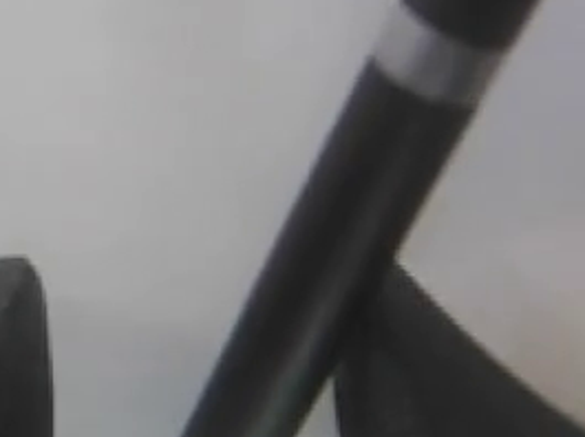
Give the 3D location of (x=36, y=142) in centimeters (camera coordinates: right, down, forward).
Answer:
(-3.7, -1.1, 15.4)

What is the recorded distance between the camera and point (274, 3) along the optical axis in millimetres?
131

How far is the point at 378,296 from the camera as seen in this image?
0.349 ft

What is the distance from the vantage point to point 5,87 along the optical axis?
15.2 cm

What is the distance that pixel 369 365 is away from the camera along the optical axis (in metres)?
0.102

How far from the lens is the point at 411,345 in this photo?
0.318 feet

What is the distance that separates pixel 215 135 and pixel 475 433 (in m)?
0.068

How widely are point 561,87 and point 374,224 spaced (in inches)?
1.17

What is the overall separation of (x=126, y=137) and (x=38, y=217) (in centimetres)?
2.2

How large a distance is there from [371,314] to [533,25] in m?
0.040

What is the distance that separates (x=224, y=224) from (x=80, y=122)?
0.080 ft

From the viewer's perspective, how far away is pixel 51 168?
0.509ft

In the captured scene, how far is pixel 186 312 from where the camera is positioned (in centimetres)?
15.8

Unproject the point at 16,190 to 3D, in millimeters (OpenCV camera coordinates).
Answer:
(-41, -4, 159)

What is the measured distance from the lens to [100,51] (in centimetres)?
14.3

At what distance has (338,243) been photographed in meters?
0.110

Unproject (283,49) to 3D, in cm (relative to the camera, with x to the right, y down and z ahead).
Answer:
(-0.1, -2.1, 13.4)

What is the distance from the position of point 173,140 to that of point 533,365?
53 millimetres
